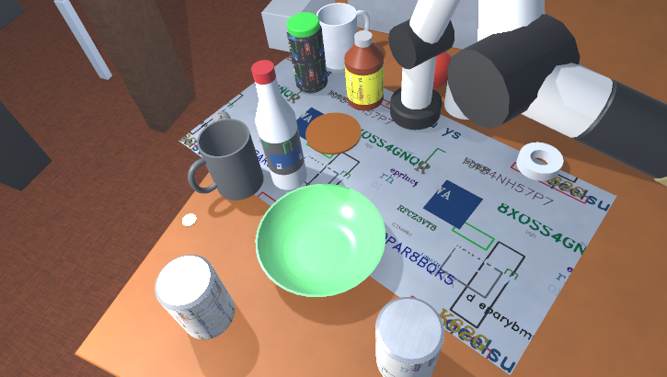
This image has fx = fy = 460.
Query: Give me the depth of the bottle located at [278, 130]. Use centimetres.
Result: 65.7 centimeters
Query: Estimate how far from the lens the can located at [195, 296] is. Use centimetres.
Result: 54.5 centimeters
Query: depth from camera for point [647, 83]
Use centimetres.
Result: 85.0 centimeters
